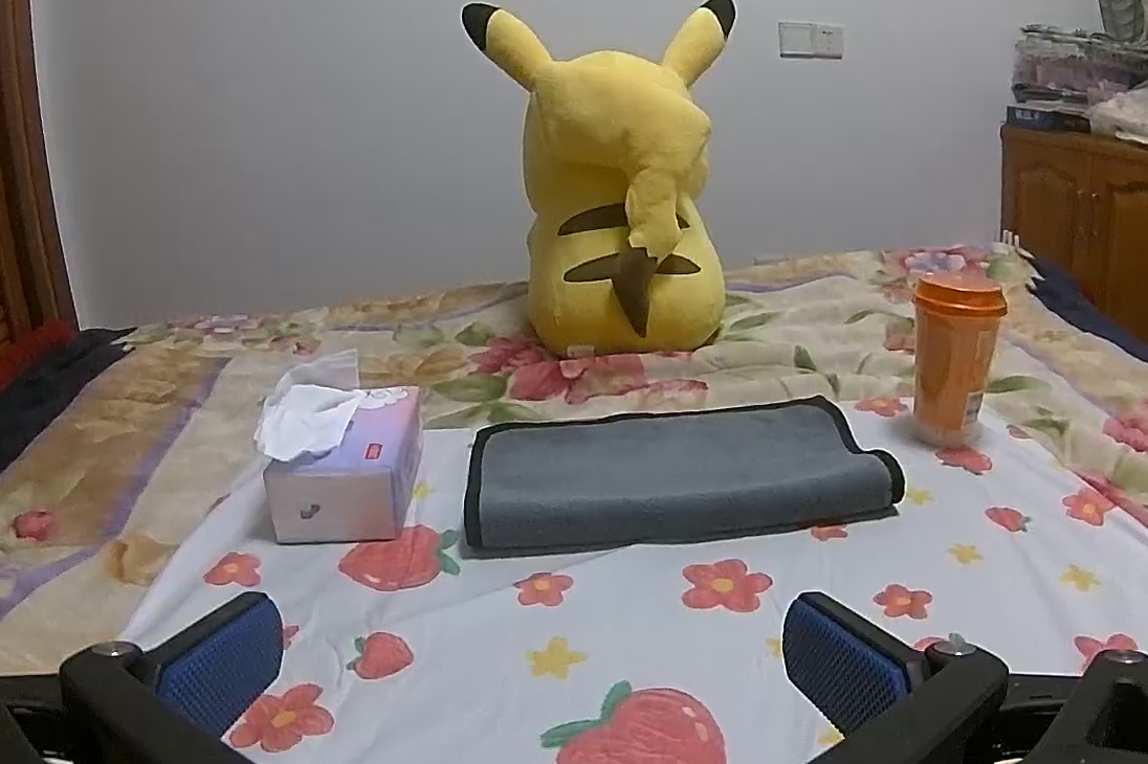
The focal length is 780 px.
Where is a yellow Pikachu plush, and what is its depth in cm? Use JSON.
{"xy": [626, 273], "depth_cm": 82.5}
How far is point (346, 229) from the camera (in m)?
1.817
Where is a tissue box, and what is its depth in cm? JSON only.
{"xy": [353, 491], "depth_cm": 50.6}
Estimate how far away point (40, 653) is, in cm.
41.3
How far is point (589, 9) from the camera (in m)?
1.655
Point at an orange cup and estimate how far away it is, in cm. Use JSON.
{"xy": [958, 312], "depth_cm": 53.8}
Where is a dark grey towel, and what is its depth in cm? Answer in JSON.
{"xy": [767, 468], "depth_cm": 55.3}
